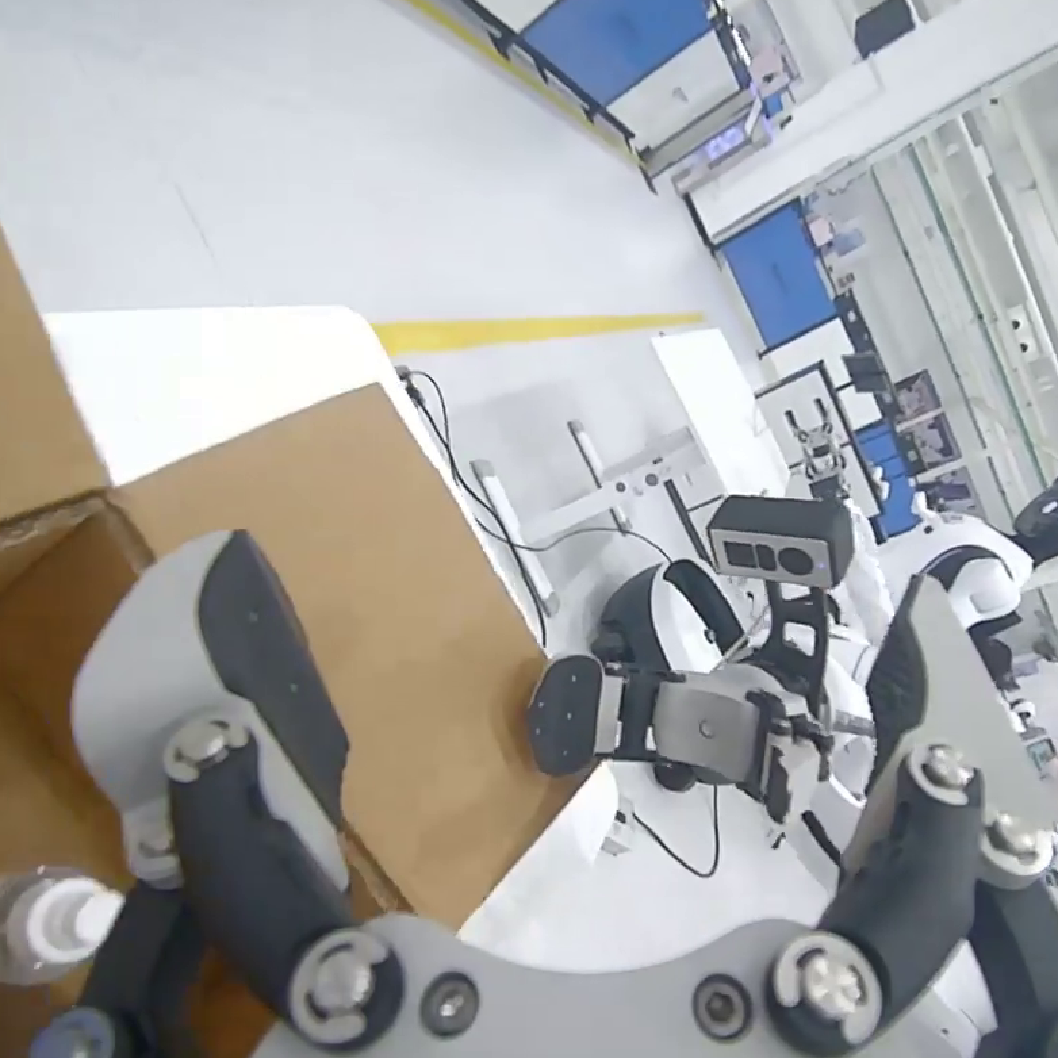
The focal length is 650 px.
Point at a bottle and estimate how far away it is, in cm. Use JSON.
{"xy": [16, 917], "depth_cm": 19.8}
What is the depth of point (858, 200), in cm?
574.2
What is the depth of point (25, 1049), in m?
0.254
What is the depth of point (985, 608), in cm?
156.0
